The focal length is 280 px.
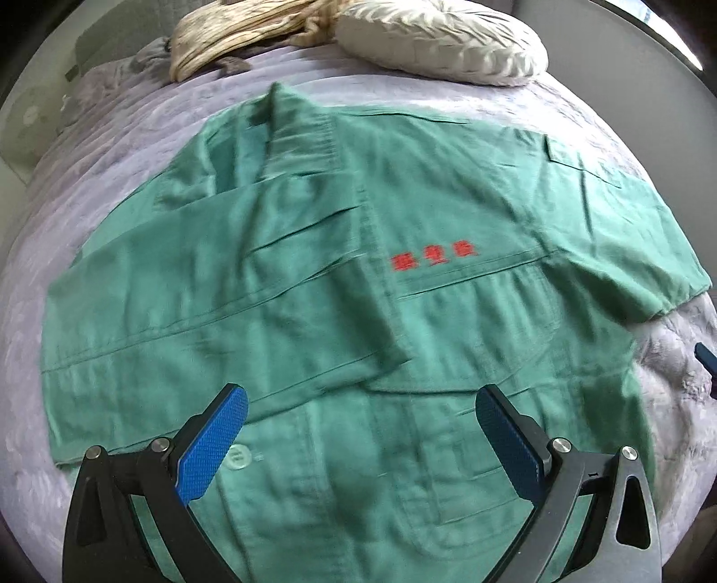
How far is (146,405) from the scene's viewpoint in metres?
0.138

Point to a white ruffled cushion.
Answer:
(444, 41)

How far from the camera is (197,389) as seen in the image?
0.466 ft

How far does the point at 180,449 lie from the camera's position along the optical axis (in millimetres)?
61

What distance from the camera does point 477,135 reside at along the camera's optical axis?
19.8cm

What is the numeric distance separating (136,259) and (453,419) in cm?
25.8

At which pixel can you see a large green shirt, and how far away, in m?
[359,278], 0.151 m

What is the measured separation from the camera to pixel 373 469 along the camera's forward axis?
126 mm

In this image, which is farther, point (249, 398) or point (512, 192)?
point (512, 192)

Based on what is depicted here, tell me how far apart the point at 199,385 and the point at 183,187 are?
0.165m

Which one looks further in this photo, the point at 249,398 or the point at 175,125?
the point at 175,125

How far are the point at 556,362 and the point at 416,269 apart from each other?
110mm

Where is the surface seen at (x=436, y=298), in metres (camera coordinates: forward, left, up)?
(0.156, -0.045, 0.003)

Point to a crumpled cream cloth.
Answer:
(232, 36)

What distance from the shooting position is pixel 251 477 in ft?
0.406

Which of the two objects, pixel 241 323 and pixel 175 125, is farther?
pixel 175 125

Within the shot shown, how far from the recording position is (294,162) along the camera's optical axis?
190 mm

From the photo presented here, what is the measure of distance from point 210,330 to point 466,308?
6.17 inches

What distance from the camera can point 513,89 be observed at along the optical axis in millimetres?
274

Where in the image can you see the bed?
(134, 134)

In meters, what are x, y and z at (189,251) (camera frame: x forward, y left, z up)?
(0.172, 0.124, 0.038)
